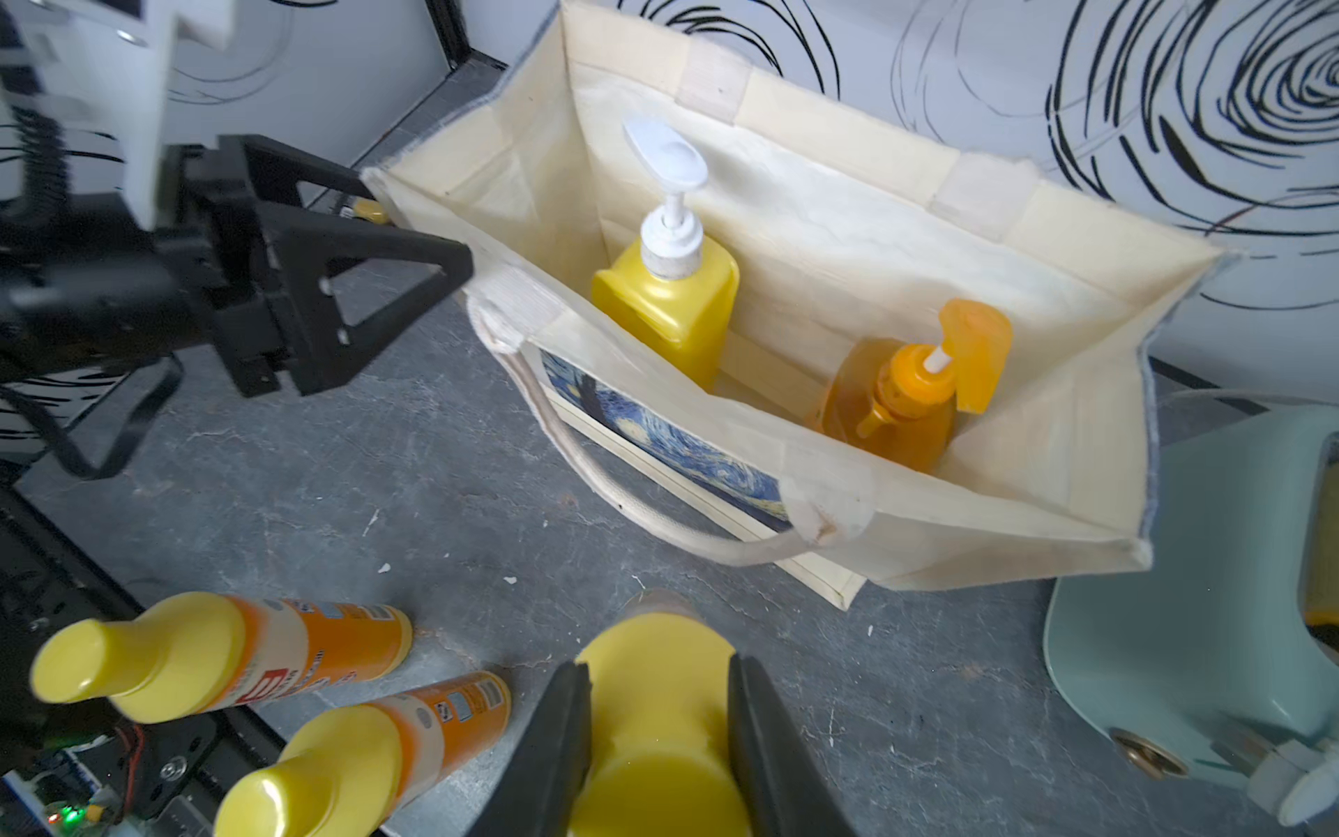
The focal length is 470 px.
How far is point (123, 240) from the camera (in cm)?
16.4
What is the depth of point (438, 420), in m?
0.482
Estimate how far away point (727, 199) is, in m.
0.293
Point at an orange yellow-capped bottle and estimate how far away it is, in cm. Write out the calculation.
Location: (206, 652)
Endpoints: (208, 592), (231, 705)
Size in pixels = sqrt((231 - 208)^2 + (705 - 592)^2) = 115 px
Actual size ≈ 5.5 cm
Depth = focal length * actual size / size in pixels = 470 * 5.5 / 115 = 22.5 cm
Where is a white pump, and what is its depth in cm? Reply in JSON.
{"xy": [671, 228], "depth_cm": 25.1}
